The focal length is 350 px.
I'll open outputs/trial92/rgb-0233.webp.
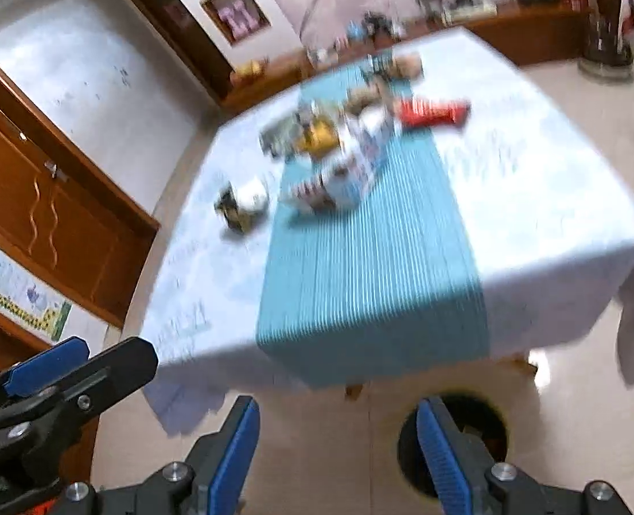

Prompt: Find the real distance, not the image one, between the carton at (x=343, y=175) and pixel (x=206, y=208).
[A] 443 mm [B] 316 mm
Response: B

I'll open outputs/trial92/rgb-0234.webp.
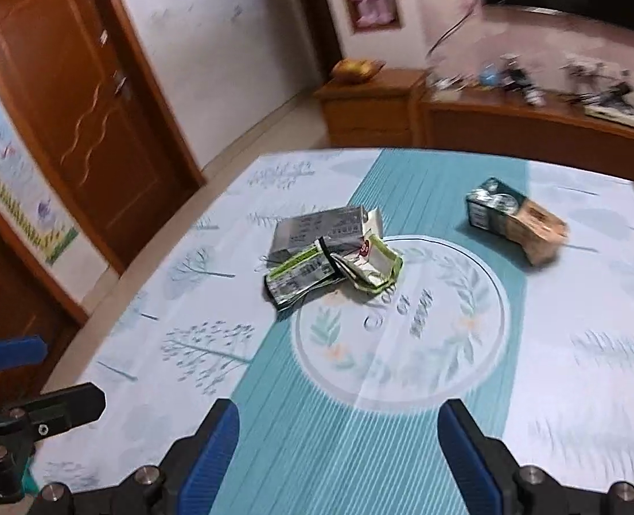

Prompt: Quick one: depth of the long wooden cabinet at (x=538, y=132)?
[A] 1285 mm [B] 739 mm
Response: A

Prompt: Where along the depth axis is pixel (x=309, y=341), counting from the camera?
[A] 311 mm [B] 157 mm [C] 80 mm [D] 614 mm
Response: A

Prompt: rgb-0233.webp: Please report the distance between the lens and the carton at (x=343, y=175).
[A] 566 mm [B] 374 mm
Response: B

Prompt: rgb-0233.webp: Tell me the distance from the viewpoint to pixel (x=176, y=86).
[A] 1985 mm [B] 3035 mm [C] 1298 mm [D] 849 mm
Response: B

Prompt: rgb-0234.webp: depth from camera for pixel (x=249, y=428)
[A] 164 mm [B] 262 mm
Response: B

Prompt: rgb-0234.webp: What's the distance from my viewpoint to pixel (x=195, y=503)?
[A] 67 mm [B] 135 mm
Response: A

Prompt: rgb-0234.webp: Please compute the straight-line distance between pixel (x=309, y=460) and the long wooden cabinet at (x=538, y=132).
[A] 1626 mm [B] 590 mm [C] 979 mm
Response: A

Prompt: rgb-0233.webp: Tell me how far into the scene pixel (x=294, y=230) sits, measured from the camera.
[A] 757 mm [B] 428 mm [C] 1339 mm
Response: B

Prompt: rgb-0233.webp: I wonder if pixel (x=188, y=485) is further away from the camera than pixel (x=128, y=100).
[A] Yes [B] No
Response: B

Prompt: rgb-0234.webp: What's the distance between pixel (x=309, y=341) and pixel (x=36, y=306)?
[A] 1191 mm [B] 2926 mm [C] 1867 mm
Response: C

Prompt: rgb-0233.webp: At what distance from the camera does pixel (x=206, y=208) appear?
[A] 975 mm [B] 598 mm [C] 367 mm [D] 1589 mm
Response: B

